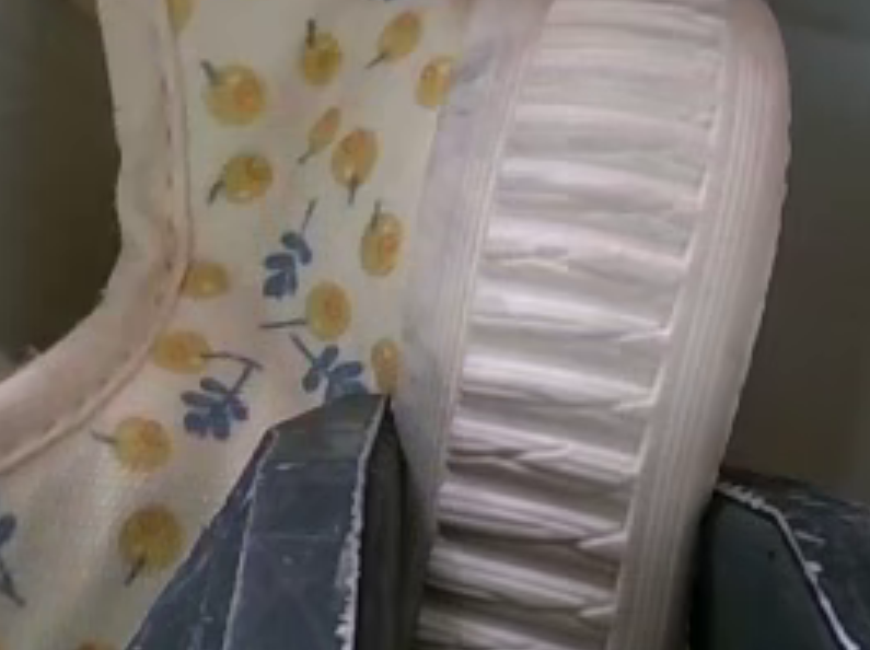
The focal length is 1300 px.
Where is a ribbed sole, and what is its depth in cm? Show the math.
Location: (605, 188)
Edge pixels: (403, 426), (707, 495)
Size in the image = √((707 − 403)² + (495 − 426)²) = 312 px
True size ≈ 2.2 cm
Distance from the camera = focal length × true size / size in the image = 1300 × 2.2 / 312 = 9.2 cm
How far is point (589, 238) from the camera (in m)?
0.09
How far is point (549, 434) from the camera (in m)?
0.09
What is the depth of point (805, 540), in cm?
7.9
